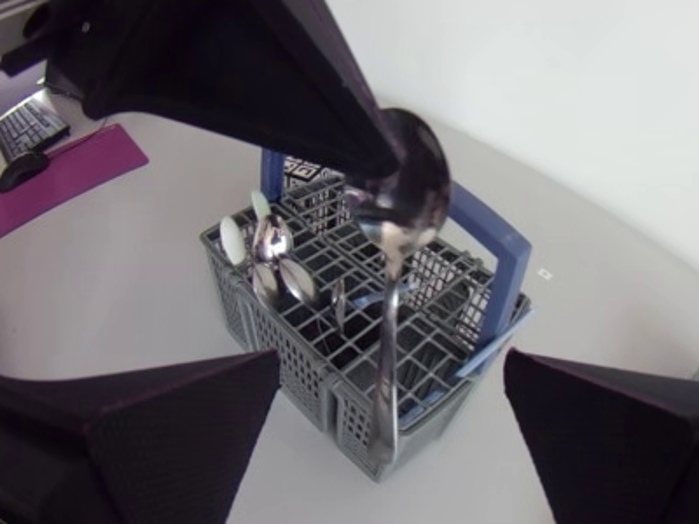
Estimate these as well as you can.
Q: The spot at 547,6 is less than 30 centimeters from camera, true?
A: Nope
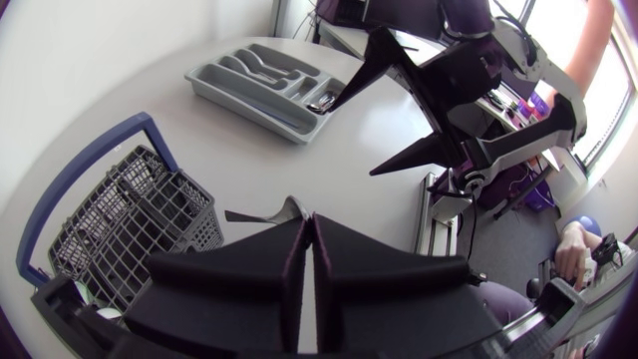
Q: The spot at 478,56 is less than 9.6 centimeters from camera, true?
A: Nope
